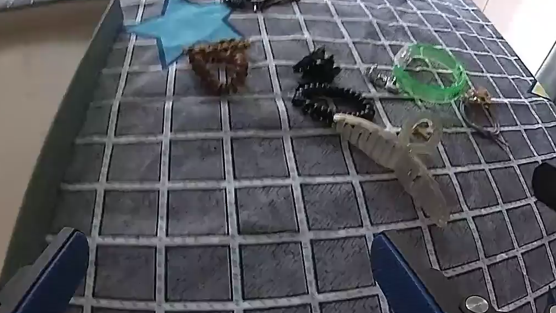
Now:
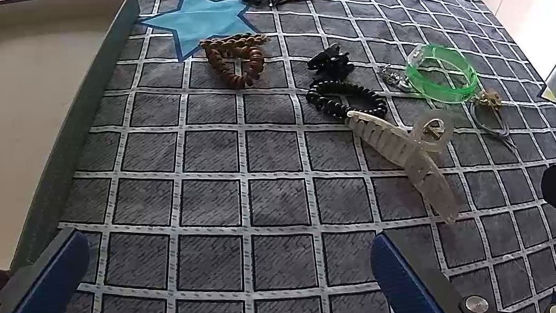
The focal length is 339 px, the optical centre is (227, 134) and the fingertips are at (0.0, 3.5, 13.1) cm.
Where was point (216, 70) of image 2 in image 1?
[200, 77]
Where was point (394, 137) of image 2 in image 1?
[382, 140]
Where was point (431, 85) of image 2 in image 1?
[419, 85]
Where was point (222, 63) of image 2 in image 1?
[206, 70]
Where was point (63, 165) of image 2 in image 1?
[49, 175]
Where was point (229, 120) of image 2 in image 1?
[214, 128]
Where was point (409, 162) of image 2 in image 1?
[399, 164]
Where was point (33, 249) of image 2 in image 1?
[21, 262]
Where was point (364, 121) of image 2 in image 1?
[351, 125]
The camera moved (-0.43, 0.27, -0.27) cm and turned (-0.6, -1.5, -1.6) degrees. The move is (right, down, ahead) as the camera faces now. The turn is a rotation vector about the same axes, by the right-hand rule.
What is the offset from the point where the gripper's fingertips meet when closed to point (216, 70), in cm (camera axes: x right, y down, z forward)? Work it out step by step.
Same point in image 1: (200, 77)
Lens distortion: small
Without the rotation = (200, 77) rotated by (0.6, 1.5, 1.6) degrees = (211, 73)
Shift in x = 211 − 216 = -5 px, too small to triangulate
Depth ≈ 27.3 cm
Right of the camera = (x − centre x) × depth / focal length = (216 − 227) × 27.3 / 339 = -0.9 cm
Down from the camera = (y − centre y) × depth / focal length = (70 − 134) × 27.3 / 339 = -5.2 cm
Offset = (right, down, depth) − fingertips = (-0.9, -5.2, 27.3) − (0.0, 3.5, 13.1) = (-0.9, -8.7, 14.2) cm
Between the fingers? no
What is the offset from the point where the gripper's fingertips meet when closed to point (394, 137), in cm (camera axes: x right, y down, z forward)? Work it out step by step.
Same point in image 1: (382, 140)
Lens distortion: too large to triangulate
Depth ≈ 21.4 cm
Right of the camera ≈ 11.5 cm
Down from the camera ≈ 0.2 cm
Offset = (right, down, depth) − fingertips = (11.5, 0.2, 21.4) − (0.0, 3.5, 13.1) = (11.5, -3.3, 8.3) cm
Between the fingers? no
